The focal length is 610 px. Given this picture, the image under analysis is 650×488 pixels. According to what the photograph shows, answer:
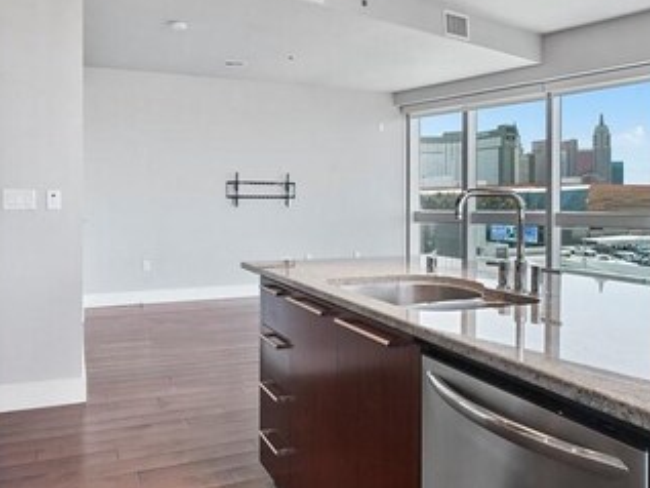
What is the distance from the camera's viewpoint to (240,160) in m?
7.50

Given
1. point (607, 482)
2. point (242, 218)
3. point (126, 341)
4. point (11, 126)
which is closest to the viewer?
point (607, 482)

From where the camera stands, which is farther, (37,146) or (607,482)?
(37,146)

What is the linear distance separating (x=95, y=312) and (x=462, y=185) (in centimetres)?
469

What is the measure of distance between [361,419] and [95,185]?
589 cm

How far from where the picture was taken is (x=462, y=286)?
2.01 m

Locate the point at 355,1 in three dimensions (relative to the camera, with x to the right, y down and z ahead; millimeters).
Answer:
(250, -1894, 4587)

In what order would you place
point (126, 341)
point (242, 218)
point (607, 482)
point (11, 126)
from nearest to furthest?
point (607, 482) < point (11, 126) < point (126, 341) < point (242, 218)

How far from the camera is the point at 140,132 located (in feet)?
22.9

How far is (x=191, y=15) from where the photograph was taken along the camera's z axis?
4640 millimetres

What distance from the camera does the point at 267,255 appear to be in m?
7.74

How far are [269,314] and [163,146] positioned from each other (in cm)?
517

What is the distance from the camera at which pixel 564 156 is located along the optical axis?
6216 mm

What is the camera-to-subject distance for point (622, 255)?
18.4ft

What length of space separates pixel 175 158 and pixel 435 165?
3.50 metres

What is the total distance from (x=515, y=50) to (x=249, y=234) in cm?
381

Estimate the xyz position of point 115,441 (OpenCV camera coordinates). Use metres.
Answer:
(-1.01, 0.96, 3.14)

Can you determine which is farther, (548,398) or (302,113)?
(302,113)

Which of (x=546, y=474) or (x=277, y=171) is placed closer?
(x=546, y=474)

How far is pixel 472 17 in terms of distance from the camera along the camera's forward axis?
542 cm

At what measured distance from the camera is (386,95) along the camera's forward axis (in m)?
8.36

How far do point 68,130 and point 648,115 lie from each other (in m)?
4.83

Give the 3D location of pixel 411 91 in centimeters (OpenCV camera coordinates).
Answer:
(120, -211, 811)
